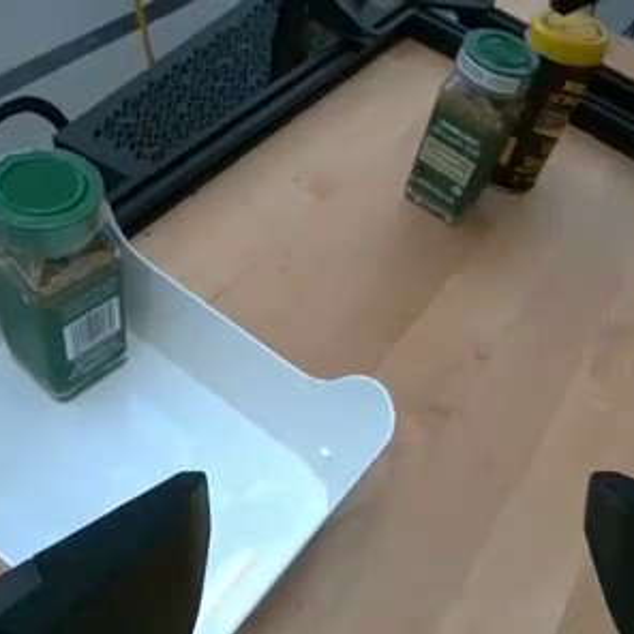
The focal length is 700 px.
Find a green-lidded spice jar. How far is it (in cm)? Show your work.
Location: (480, 103)
Edges: (436, 109), (505, 139)
Span in the image = √((505 − 436)² + (139 − 109)²) = 75 px
Real span ≈ 4.4 cm
Distance = focal length × real span / span in the image = 700 × 4.4 / 75 = 41.1 cm
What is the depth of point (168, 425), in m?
0.331
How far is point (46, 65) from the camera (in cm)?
179.4
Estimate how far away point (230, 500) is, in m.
0.317
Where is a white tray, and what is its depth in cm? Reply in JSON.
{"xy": [22, 461], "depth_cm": 30.6}
